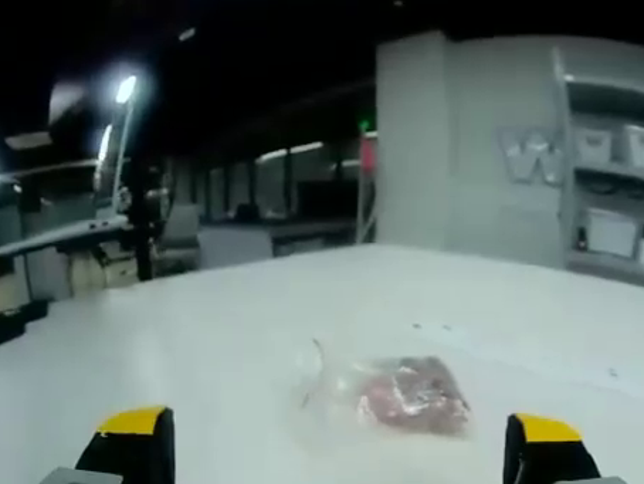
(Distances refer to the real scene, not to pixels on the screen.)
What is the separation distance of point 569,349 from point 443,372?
0.20 meters

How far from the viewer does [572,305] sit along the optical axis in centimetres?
37.1

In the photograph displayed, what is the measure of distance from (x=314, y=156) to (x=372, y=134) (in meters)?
0.83

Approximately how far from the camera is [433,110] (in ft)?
8.50

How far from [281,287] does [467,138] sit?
9.139ft

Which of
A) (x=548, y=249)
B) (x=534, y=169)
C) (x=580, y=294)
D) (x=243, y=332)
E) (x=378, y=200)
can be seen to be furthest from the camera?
(x=378, y=200)

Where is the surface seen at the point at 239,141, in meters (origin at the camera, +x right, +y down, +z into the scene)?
(-1.254, -1.551, 4.291)

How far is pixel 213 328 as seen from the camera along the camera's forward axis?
32.8cm

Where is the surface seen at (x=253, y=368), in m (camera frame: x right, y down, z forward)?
(-0.062, 0.110, 0.244)

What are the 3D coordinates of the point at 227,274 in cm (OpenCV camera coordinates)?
(-19.8, 6.6, 60.9)

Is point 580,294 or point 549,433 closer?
point 549,433

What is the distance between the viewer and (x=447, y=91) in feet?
8.22

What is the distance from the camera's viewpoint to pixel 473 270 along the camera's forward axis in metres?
0.66

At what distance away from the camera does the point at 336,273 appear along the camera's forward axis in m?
0.62

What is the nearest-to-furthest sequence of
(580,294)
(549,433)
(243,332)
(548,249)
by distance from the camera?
(549,433) → (243,332) → (580,294) → (548,249)

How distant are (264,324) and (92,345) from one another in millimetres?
217

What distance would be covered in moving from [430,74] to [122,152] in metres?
2.98

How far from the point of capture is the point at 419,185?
9.051ft

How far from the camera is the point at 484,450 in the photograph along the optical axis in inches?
5.14

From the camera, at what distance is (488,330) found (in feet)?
1.02

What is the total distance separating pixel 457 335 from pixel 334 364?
15.1 cm

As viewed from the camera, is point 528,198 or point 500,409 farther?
point 528,198

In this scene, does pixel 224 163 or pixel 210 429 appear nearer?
pixel 210 429
